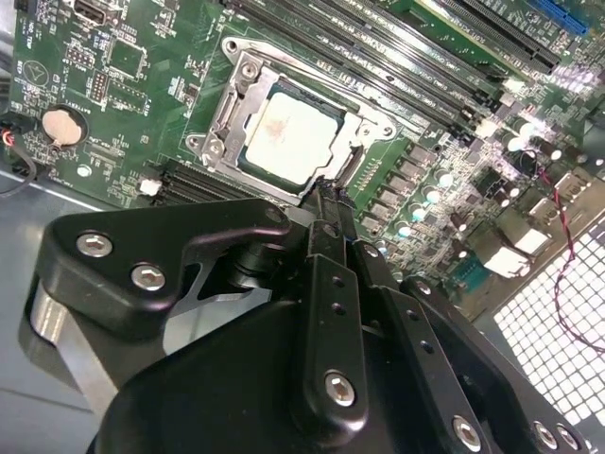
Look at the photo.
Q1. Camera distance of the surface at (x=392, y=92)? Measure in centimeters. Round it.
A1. roughly 20 cm

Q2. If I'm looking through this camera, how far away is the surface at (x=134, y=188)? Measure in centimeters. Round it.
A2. roughly 23 cm

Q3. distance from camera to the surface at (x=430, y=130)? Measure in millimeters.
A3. roughly 210 mm

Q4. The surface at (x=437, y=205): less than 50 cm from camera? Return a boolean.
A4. true

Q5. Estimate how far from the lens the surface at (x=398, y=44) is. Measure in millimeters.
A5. roughly 184 mm

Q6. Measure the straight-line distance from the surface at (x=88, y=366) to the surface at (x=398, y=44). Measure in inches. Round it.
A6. roughly 7 in

